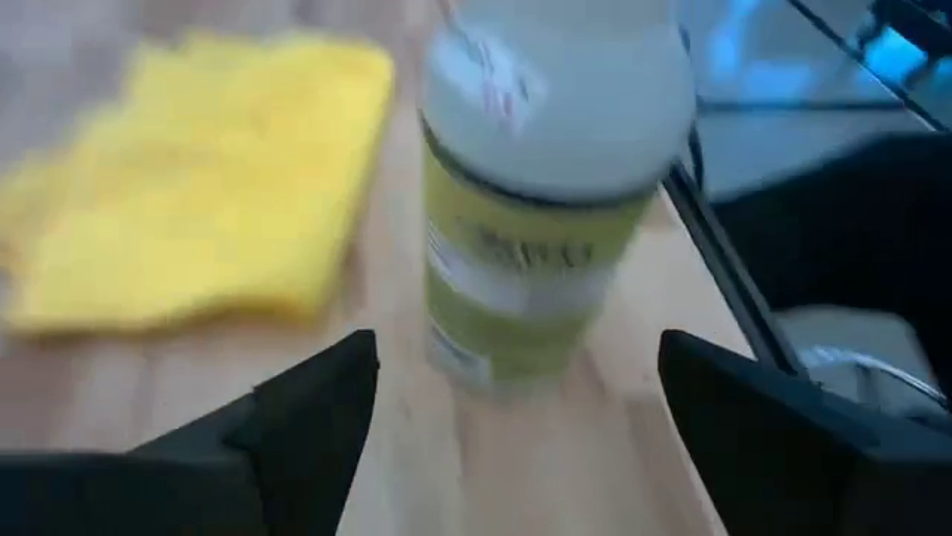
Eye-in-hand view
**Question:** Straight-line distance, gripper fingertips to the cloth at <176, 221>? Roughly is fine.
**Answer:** Roughly 7 inches.

